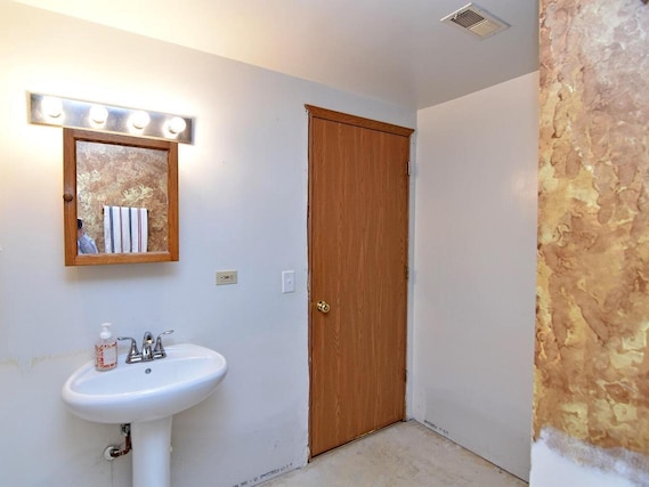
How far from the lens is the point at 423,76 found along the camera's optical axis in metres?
2.08

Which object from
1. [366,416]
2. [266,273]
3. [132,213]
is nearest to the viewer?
[132,213]

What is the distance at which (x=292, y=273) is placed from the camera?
209 centimetres

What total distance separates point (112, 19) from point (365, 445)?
275cm

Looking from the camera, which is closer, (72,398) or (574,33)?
(574,33)

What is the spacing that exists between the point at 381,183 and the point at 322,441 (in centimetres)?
175

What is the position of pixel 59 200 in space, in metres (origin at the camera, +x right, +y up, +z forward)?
(-1.11, 0.18, 1.43)

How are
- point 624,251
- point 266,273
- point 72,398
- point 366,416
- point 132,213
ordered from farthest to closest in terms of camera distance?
point 366,416 > point 266,273 > point 132,213 > point 72,398 > point 624,251

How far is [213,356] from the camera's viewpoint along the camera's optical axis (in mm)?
1614

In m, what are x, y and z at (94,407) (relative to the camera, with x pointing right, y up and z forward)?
(-0.81, -0.57, 1.20)

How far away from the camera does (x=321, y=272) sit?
2.22 meters

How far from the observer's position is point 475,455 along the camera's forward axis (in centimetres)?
232

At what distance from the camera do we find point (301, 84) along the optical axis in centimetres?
208

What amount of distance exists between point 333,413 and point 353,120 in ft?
6.27

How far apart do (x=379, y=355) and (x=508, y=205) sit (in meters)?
1.30

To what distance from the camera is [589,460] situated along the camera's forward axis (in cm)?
90

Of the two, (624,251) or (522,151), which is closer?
(624,251)

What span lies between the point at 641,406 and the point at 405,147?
2.10m

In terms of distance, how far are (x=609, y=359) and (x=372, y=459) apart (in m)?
1.81

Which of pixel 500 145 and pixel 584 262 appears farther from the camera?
pixel 500 145

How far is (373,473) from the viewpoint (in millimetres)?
2119

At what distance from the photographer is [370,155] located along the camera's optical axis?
95.0 inches

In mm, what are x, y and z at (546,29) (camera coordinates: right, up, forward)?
(594, 575, 975)
